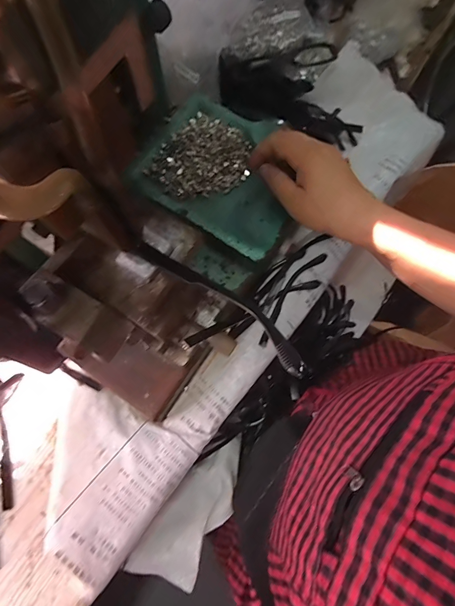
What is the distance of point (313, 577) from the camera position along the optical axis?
0.23 m

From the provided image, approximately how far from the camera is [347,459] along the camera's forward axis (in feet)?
0.89

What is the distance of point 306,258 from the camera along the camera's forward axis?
0.45 m

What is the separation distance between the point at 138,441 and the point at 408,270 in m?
0.34

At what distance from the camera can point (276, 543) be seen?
30.5 cm

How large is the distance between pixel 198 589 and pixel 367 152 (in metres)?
1.35

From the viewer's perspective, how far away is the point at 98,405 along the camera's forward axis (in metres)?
0.40

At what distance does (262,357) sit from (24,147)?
1.101 ft

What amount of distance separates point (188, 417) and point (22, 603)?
25.1cm

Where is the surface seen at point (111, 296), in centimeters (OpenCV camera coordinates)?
(-8.0, -0.5, 23.5)

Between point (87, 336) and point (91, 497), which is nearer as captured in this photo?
point (87, 336)

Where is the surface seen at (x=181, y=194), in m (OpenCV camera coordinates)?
(-0.055, -0.128, 0.404)

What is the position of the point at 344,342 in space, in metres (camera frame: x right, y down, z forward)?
(0.184, 0.062, 0.538)

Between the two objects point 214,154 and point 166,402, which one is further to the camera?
point 214,154

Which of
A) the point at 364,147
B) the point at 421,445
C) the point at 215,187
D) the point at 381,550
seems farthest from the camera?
the point at 364,147

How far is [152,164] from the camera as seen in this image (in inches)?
16.45

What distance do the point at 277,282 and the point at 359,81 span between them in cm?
43.5

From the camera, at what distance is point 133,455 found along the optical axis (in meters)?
0.38

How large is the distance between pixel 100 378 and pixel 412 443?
29.7cm

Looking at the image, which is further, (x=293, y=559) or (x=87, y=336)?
(x=293, y=559)

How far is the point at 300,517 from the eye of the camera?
28.1 cm

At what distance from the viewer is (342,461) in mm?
275

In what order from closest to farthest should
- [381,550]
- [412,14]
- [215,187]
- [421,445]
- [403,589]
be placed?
[403,589]
[381,550]
[421,445]
[215,187]
[412,14]
